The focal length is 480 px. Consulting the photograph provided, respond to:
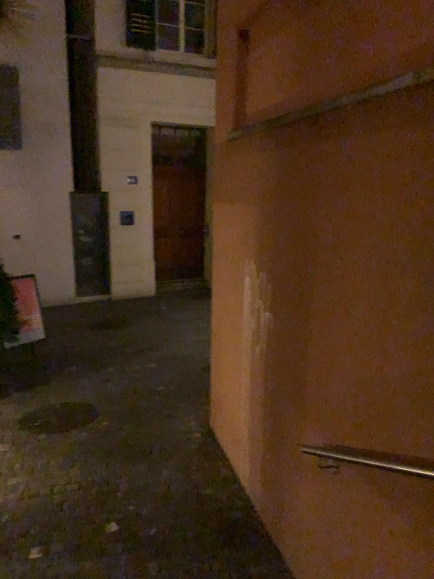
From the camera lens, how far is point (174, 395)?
4.99m

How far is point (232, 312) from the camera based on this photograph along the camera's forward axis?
353 cm

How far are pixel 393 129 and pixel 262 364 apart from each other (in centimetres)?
166

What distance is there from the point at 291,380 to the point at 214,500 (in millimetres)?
1307

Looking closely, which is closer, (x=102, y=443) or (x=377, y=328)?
(x=377, y=328)

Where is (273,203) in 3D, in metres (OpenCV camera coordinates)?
(0.32, -0.44, 2.69)

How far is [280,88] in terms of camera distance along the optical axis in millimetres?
2773

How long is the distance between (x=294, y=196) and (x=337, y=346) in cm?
80

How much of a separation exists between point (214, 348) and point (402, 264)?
2389 millimetres

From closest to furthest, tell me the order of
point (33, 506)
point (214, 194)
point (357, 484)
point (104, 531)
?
point (357, 484), point (104, 531), point (33, 506), point (214, 194)

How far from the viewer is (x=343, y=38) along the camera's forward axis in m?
2.15

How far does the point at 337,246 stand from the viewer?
2.08 m

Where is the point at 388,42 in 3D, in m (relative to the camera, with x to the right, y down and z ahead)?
(0.66, -0.92, 1.85)

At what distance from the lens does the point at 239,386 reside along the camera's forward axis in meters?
3.41

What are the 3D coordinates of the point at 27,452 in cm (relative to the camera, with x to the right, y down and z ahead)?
(-153, 137, 390)

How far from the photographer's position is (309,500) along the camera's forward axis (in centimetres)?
241

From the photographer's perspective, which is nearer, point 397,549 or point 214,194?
point 397,549

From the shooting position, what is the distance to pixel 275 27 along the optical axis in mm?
2844

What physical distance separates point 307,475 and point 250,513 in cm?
98

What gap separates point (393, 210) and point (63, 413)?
12.7 ft

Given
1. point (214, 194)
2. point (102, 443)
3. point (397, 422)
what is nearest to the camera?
point (397, 422)

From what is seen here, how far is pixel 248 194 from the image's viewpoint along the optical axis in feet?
10.2

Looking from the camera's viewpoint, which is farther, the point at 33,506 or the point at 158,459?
the point at 158,459
